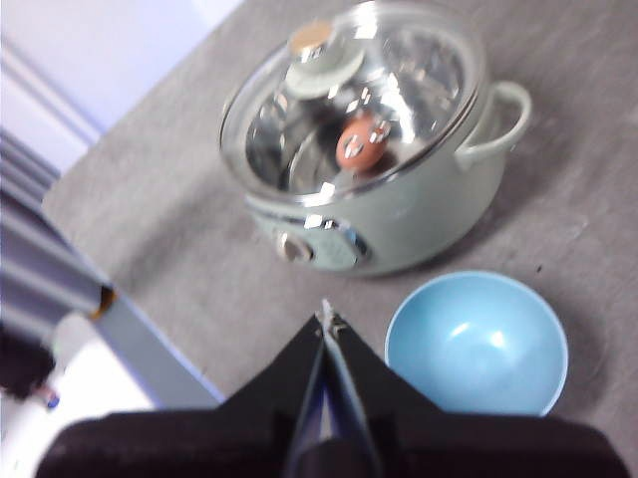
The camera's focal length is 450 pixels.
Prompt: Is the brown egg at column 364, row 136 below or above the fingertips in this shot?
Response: Above

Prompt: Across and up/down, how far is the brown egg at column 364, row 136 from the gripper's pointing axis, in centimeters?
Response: Right 3 centimeters / up 2 centimeters

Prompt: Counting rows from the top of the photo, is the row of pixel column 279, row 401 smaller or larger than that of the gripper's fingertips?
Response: Larger

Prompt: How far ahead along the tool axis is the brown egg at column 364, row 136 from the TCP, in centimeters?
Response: 22 centimeters

